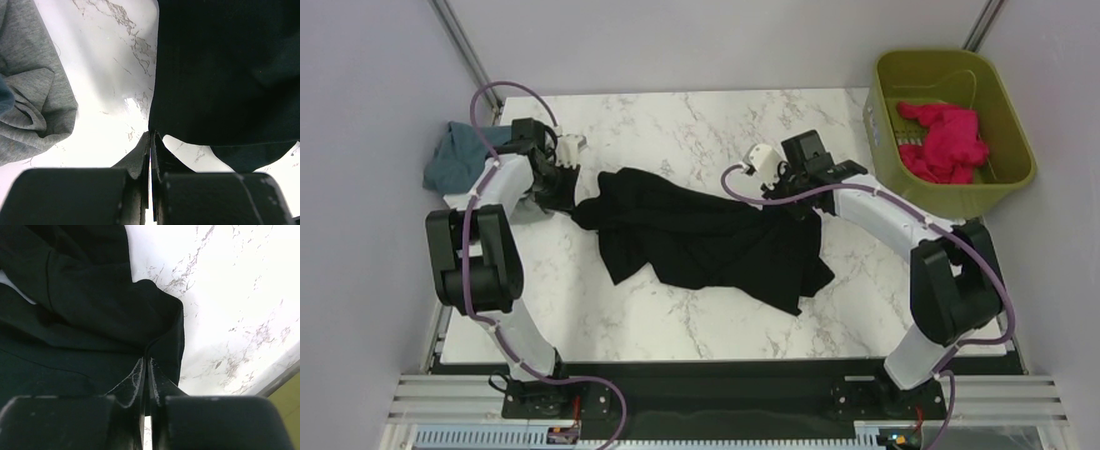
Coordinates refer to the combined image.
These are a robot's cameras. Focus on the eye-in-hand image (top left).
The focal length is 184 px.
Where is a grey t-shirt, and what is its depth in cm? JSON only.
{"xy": [32, 89], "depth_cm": 15.2}
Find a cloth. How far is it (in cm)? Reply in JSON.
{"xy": [225, 70], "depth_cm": 18.0}
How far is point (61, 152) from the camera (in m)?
0.20
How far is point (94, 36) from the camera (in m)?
0.16
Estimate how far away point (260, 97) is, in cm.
19.0
